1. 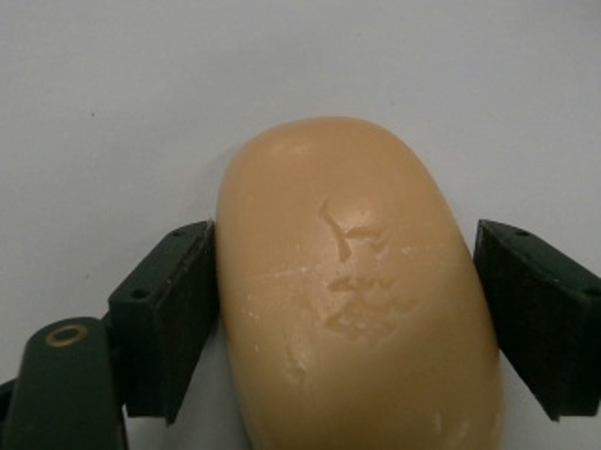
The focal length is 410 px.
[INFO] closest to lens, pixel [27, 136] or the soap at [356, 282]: The soap at [356, 282]
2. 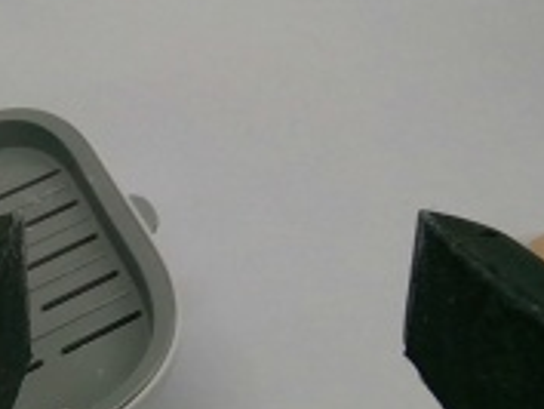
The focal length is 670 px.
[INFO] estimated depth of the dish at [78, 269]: 200 millimeters
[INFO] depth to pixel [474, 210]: 334 millimeters
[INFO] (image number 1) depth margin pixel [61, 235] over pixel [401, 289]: 36 millimeters
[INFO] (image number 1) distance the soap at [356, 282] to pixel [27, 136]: 111 millimeters
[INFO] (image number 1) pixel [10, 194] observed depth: 115 millimeters
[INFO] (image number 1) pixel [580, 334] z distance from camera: 64 millimeters
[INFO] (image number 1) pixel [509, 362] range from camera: 82 millimeters
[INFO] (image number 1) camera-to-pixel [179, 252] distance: 79 millimeters
